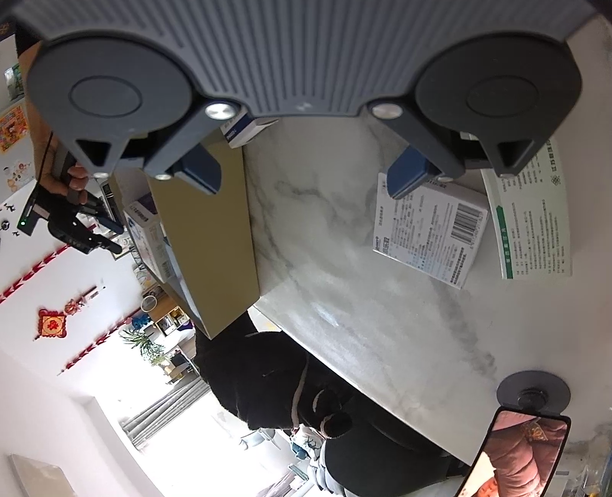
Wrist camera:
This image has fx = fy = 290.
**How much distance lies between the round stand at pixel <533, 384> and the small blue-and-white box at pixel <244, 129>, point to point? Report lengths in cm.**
roughly 36.0 centimetres

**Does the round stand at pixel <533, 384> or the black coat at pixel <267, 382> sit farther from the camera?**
the black coat

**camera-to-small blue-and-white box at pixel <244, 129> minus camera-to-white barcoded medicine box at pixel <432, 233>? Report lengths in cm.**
roughly 5.7 centimetres

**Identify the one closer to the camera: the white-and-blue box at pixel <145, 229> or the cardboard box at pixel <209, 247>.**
the cardboard box

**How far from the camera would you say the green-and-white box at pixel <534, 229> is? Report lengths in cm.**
roughly 12.1 centimetres

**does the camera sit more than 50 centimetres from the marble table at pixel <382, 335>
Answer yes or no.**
no

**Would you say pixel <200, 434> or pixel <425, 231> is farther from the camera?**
pixel <200, 434>

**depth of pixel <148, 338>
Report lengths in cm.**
roughly 313.7 centimetres

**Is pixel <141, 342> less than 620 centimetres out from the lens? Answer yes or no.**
yes

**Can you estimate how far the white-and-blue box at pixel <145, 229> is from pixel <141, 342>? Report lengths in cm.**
roughly 341.4 centimetres

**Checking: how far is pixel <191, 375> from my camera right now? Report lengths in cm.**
roughly 447.7 centimetres

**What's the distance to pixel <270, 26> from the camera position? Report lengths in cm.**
roughly 3.8 centimetres

